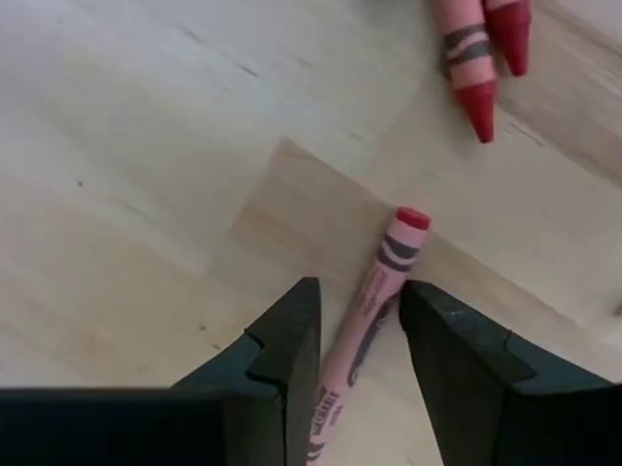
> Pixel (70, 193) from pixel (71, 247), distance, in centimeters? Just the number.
1.4
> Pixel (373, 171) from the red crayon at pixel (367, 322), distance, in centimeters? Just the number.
3.9
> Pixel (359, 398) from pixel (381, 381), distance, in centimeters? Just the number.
0.8
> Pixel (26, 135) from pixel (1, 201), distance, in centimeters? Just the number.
1.9
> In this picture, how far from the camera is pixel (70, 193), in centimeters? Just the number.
10.8
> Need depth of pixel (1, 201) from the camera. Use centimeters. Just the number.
11.0
